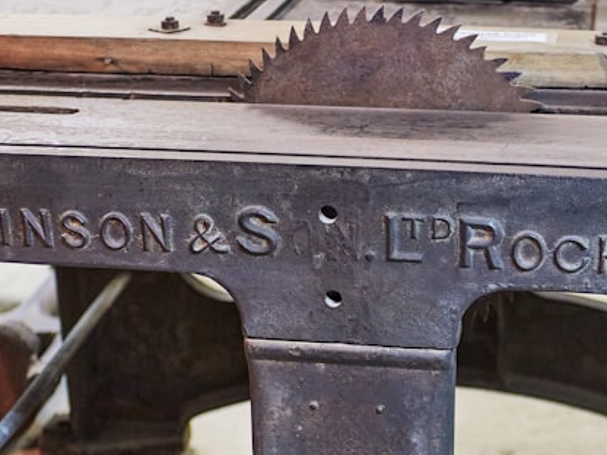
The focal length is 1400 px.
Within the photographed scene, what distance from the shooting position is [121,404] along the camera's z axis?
8.38 feet

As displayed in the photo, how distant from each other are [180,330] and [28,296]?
72cm

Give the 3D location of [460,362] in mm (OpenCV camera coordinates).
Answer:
(267, 230, 2375)

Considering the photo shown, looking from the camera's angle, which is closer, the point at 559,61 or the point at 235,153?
the point at 235,153

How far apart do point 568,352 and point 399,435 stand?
887 millimetres

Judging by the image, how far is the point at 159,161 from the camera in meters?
1.45

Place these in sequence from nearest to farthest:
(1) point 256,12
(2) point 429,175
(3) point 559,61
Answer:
(2) point 429,175, (3) point 559,61, (1) point 256,12

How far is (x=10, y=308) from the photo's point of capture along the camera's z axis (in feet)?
10.1

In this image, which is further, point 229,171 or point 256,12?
point 256,12

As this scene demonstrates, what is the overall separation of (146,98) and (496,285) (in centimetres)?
52

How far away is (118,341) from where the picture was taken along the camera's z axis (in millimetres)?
2502

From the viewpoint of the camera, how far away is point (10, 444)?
8.60 feet

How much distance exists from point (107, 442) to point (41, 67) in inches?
37.7

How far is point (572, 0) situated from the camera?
2.21 metres

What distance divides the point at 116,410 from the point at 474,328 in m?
0.68

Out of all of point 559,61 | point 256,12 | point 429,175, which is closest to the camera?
point 429,175

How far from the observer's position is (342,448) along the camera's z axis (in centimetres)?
155

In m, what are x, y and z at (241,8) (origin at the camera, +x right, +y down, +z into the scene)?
(-0.09, -0.32, 2.10)

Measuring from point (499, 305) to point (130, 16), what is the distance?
76cm

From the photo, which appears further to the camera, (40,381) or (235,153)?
(40,381)

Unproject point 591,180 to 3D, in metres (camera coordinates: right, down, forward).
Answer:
(0.28, -0.05, 1.37)

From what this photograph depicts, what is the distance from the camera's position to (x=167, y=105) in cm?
164

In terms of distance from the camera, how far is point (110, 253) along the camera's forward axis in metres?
1.50
